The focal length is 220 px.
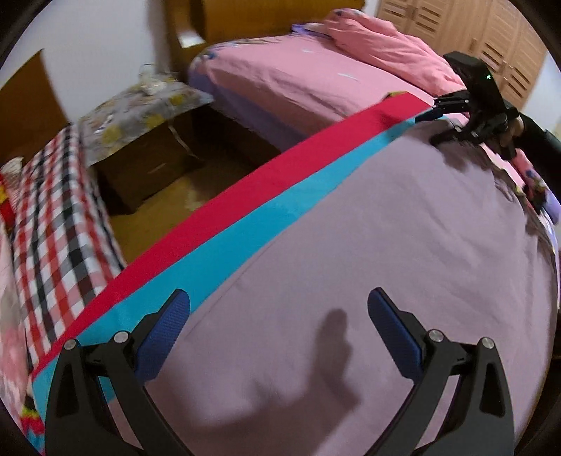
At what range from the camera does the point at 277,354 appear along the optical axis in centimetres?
11.5

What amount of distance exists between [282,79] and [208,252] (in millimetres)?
634

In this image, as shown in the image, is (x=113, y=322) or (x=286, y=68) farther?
(x=286, y=68)

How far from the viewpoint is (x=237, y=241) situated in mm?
157

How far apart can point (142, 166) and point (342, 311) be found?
925 millimetres

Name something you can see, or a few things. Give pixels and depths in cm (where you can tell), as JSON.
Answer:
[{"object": "red-and-black checked blanket", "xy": [55, 210]}, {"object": "pale mauve cloth pants", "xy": [351, 246], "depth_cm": 15.5}, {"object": "turquoise cloth band", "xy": [224, 252]}, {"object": "bright red cloth strip", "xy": [227, 196], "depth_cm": 18.3}, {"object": "dark wooden nightstand", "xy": [147, 168], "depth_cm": 77.3}]

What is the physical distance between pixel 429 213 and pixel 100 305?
312mm

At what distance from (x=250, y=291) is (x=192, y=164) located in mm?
991

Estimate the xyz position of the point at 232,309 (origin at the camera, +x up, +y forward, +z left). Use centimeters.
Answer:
(-5.0, 12.9, 2.9)

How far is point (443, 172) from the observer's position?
0.696 feet

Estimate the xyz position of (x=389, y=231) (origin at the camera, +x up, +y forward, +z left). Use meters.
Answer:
(-0.001, 0.163, -0.092)

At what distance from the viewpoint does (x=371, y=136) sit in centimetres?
23.6

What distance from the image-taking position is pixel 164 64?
719mm

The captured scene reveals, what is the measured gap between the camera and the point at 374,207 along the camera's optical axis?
0.175 meters

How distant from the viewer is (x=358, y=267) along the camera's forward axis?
147 mm

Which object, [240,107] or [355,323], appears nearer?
[355,323]

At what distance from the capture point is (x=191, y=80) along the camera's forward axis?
0.773m

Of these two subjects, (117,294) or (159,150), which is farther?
(159,150)
